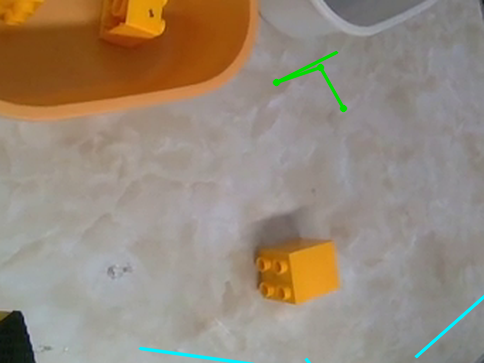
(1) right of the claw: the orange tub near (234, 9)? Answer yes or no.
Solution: No.
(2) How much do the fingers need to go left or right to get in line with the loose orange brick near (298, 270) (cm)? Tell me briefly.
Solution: 1.2 centimeters to the right, more or less.
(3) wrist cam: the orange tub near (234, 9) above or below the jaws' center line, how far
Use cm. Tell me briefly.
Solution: Just 0.6 centimeters up.
